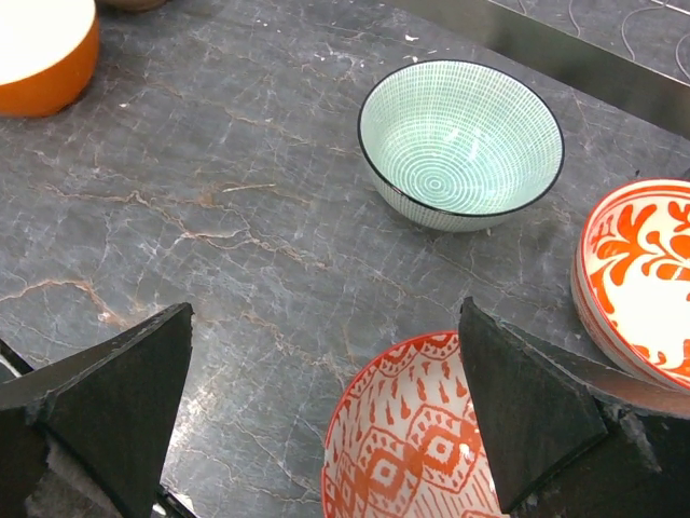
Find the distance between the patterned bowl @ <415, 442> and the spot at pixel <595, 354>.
About 4.6 inches apart.
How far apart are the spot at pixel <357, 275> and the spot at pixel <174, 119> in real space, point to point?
Estimated: 6.9 inches.
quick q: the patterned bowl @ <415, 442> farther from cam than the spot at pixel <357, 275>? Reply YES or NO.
NO.
